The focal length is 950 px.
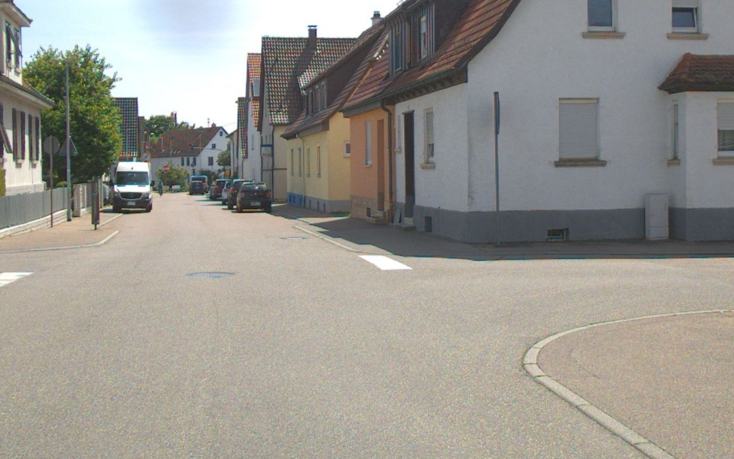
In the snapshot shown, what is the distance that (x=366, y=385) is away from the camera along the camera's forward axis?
7.31 meters

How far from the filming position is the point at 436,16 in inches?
1015

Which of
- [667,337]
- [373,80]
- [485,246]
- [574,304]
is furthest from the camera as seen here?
[373,80]

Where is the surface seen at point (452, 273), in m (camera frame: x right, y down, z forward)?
(1.37, 0.66, 15.18)

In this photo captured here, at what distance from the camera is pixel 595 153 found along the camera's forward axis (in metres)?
22.1

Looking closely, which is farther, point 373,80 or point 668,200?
point 373,80

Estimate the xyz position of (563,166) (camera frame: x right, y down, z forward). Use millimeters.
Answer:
(4493, -1390, 21775)

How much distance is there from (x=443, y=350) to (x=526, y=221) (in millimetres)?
13051

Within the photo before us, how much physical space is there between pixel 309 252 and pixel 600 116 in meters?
7.49

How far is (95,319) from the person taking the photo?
34.3 feet

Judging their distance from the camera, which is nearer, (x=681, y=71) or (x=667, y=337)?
(x=667, y=337)

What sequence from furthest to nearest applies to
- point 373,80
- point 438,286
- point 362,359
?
point 373,80
point 438,286
point 362,359

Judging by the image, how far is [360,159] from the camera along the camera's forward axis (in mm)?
33900

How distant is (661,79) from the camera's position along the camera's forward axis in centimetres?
2214

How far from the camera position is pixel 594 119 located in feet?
72.1

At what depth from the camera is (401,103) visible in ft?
90.8

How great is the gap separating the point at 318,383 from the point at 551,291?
254 inches

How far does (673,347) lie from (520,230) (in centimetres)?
1271

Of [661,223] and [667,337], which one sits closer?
[667,337]

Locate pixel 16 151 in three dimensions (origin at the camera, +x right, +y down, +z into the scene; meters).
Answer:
(-12.06, -2.56, 32.65)

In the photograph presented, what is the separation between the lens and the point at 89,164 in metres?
47.9

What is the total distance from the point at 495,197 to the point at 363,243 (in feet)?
10.8

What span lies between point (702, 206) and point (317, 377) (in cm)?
1632
